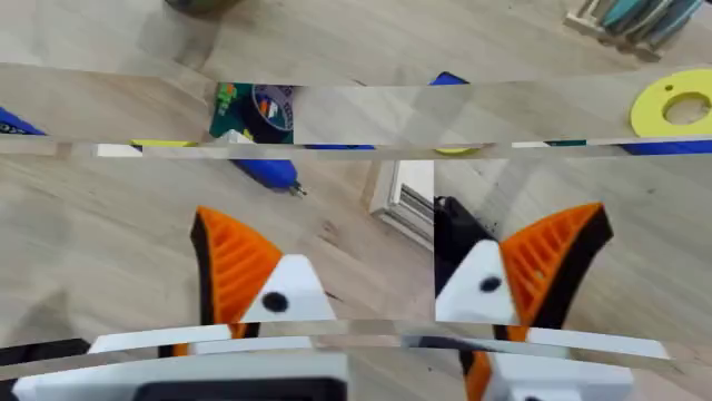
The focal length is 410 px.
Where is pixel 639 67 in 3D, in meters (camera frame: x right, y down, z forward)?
(0.360, -0.164, 0.525)

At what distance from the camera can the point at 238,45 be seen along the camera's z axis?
570 mm

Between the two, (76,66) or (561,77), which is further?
(76,66)

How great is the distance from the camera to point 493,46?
21.49 inches

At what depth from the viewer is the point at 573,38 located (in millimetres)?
542

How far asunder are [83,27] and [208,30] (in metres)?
0.187

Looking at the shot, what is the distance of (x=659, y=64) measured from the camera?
52.7 cm

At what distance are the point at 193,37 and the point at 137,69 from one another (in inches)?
3.51

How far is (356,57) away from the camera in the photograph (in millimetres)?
554

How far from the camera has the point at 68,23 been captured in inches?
23.41

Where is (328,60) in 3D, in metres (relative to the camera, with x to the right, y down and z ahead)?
(-0.043, -0.182, 0.556)

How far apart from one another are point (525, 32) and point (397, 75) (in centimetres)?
18.2

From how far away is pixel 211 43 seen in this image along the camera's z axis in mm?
573

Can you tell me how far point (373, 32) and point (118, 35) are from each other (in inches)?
14.43

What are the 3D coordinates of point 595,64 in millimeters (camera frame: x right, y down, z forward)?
(307, -169, 530)

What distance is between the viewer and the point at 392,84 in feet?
1.774

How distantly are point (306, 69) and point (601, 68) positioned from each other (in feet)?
1.271

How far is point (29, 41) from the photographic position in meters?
0.592

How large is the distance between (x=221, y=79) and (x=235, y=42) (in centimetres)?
6.0
